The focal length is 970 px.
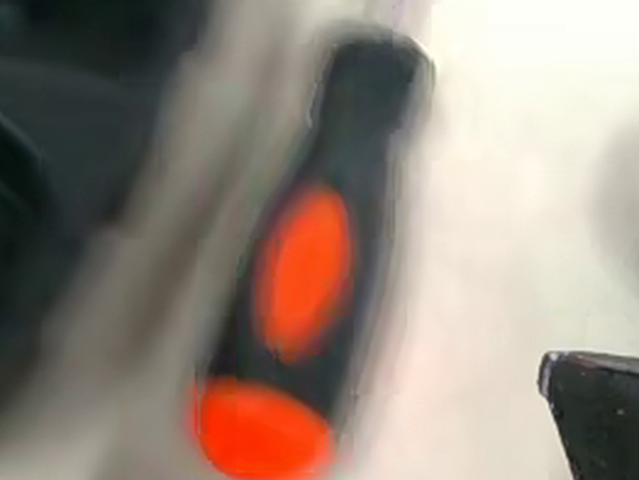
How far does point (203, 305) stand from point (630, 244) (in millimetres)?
82

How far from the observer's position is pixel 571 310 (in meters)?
0.18

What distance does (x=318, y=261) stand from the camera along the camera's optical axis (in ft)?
0.52

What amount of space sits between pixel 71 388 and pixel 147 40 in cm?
6.9

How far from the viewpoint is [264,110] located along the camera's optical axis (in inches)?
8.02

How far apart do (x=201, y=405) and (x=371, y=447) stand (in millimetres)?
31

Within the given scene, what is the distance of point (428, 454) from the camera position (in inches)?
6.29

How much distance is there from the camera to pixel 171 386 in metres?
0.16

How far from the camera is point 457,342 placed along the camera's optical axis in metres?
0.17

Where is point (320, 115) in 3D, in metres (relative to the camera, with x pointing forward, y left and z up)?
(0.180, 0.000, 0.022)

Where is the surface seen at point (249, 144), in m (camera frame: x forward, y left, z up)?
(0.198, 0.014, 0.019)

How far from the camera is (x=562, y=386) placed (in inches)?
4.13

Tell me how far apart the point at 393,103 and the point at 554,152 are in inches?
1.53

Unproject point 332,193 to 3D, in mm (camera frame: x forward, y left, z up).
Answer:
(166, -2, 8)

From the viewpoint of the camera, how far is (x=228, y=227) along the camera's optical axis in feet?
0.61

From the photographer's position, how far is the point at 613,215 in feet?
0.65

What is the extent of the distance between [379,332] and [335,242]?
0.86 inches
